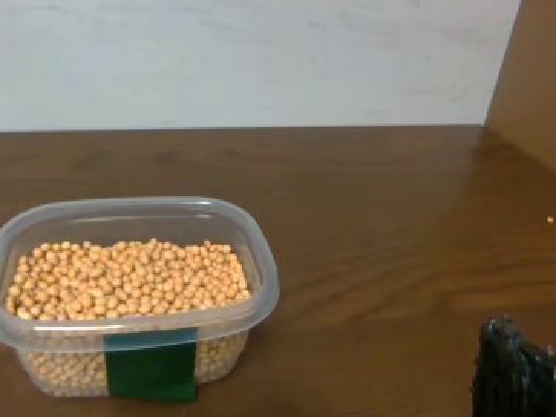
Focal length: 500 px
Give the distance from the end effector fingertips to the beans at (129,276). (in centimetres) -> About 19.3 cm.
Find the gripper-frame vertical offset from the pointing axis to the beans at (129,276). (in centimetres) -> Down 8.3 cm.
